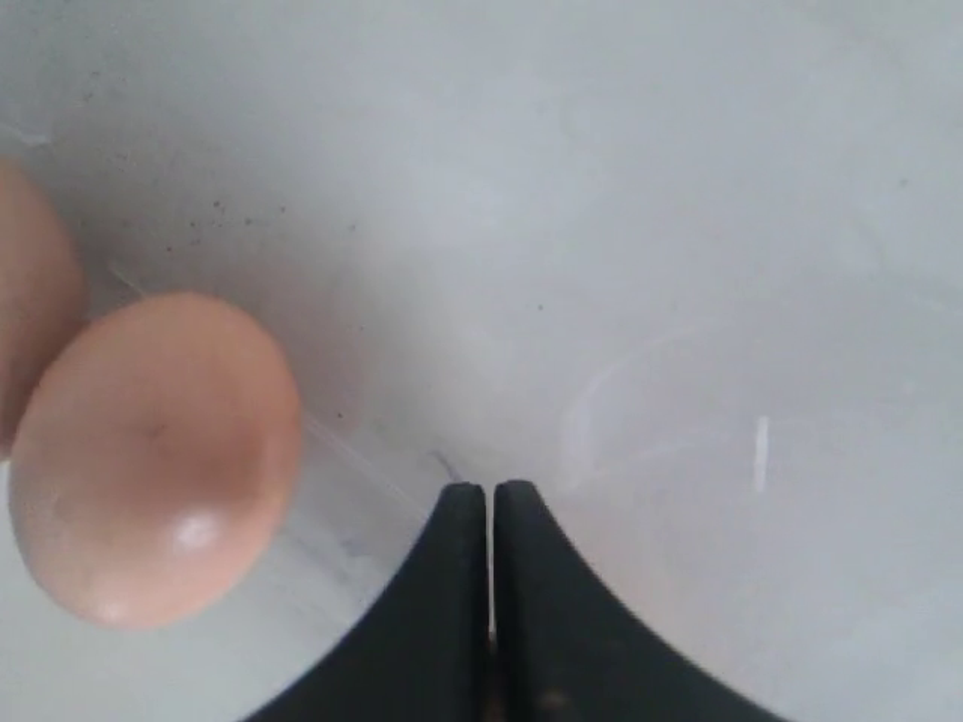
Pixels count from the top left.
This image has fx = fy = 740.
> What is the current distance between the fingertips and the brown egg at (158, 444) (cm)? Leave out the unit.
5.2
